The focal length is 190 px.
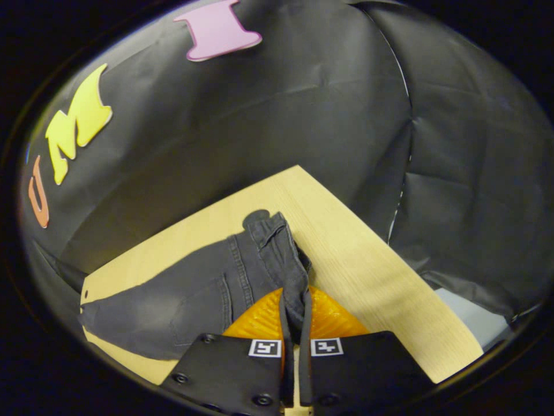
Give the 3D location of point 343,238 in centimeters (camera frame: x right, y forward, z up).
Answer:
(8.7, 22.8, -4.6)

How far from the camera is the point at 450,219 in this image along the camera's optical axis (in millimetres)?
439

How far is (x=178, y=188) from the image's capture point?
411mm

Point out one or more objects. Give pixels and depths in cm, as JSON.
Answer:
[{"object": "wooden table", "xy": [362, 271], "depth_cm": 17.8}, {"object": "dark grey jeans", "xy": [183, 300], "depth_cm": 21.9}]

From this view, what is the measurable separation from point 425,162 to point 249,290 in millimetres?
633

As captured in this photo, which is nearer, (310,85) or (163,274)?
(163,274)

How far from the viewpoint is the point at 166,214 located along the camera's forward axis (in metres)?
0.441

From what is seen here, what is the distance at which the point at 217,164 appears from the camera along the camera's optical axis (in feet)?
1.354

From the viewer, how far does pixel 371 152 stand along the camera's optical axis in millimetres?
437

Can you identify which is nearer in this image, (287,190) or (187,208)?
(287,190)

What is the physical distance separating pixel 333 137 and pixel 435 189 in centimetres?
41.5

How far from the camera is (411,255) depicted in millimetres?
657

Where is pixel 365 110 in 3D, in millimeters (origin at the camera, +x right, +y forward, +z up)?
(222, 374, 291)

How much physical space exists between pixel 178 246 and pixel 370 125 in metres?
0.580

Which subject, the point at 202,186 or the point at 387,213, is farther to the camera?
the point at 387,213

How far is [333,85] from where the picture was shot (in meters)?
0.341

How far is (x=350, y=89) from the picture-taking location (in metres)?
0.344

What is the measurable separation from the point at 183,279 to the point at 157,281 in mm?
85
